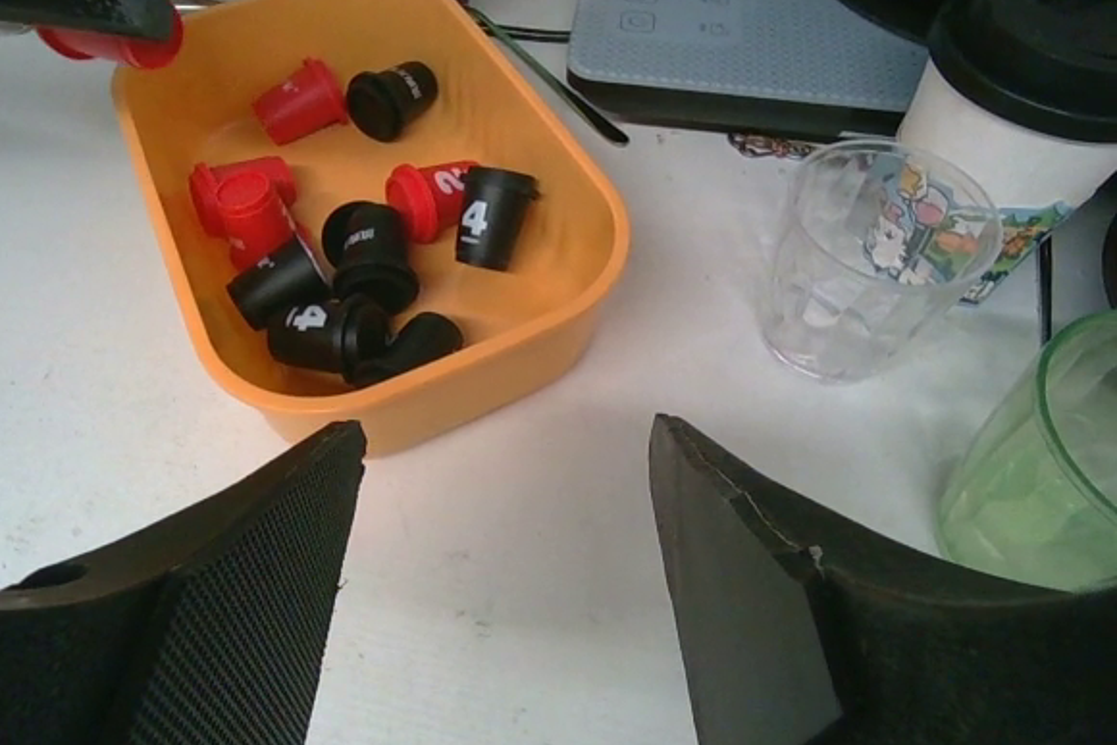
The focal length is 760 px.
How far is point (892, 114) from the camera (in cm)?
34.8
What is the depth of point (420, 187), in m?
0.33
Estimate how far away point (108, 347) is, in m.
0.33
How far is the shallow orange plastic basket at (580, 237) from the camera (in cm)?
28.9
